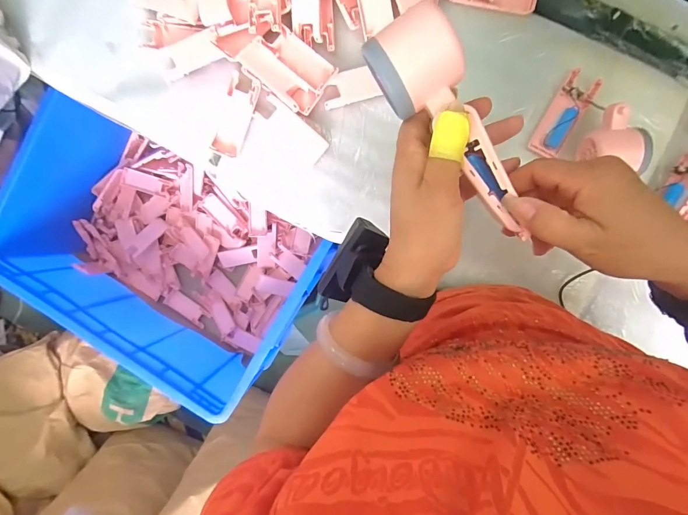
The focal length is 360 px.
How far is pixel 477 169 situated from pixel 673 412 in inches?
6.87

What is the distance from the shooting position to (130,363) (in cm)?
59.3

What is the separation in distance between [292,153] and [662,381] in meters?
0.423

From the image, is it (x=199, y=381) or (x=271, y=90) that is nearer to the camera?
(x=271, y=90)

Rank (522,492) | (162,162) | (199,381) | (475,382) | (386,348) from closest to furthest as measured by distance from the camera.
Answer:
1. (522,492)
2. (475,382)
3. (386,348)
4. (199,381)
5. (162,162)

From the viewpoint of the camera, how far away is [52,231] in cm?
72.4

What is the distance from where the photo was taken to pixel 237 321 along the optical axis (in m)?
0.782

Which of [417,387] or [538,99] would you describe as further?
[538,99]

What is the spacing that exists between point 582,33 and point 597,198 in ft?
1.128

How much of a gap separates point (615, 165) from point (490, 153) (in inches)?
3.05

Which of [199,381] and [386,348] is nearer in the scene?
[386,348]

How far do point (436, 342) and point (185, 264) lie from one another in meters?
0.650

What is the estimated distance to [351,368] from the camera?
0.886 feet

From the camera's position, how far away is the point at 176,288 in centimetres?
80.1

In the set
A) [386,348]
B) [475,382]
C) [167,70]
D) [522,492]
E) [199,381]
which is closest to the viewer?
[522,492]

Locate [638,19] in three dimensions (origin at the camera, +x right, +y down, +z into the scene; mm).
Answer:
(352, -285, 427)

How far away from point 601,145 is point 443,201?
29.1 cm

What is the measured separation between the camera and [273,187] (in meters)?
0.486

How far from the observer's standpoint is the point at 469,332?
300 millimetres

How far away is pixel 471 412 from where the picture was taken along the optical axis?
21.2cm

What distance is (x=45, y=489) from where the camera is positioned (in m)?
1.086

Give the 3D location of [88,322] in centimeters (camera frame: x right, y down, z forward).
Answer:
(-43.9, 11.2, 61.5)

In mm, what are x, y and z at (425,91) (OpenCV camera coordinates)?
(56, -114, 246)
